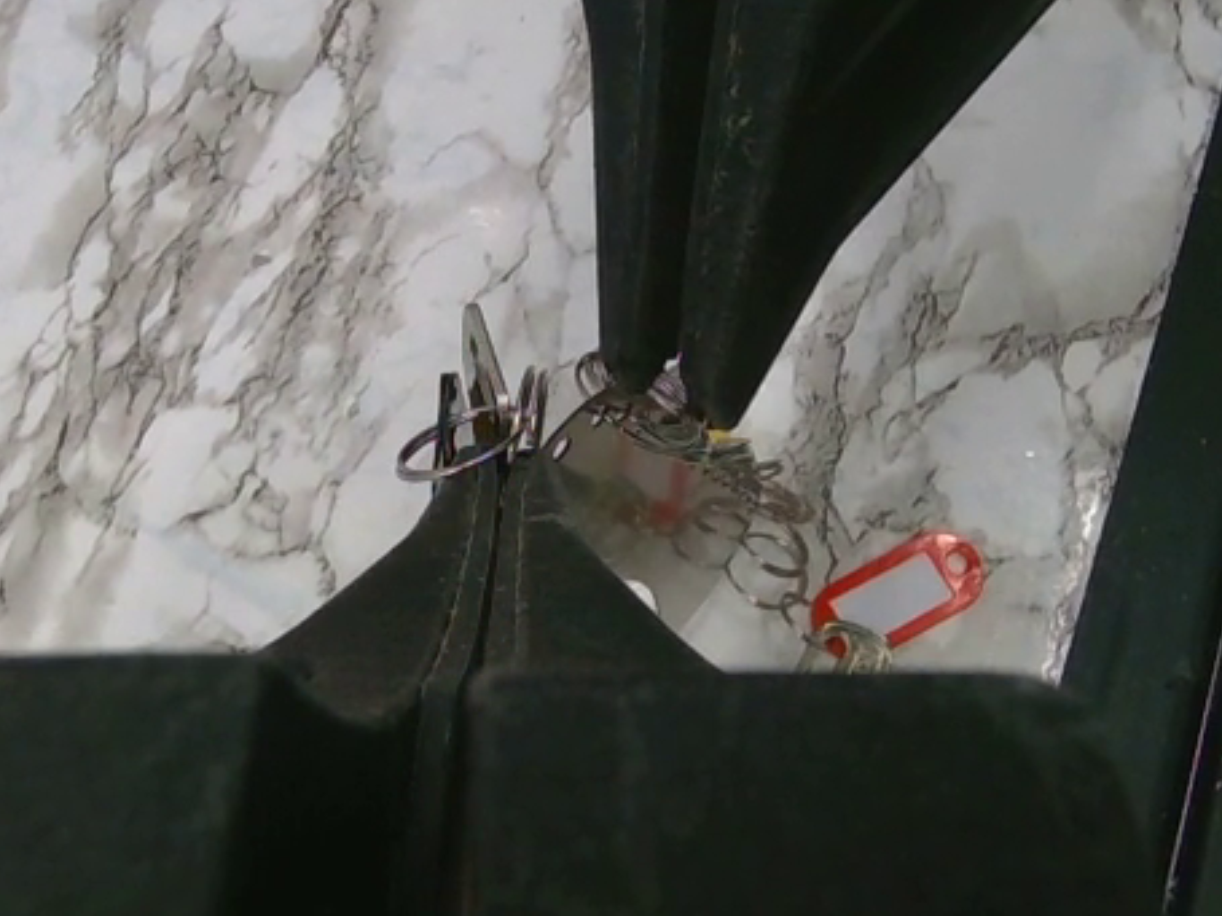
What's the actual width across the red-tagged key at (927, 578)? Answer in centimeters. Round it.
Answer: Around 2 centimeters across.
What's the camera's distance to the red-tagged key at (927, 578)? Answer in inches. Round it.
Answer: Somewhere near 11 inches.
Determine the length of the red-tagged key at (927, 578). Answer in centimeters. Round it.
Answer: I'd guess 4 centimeters.
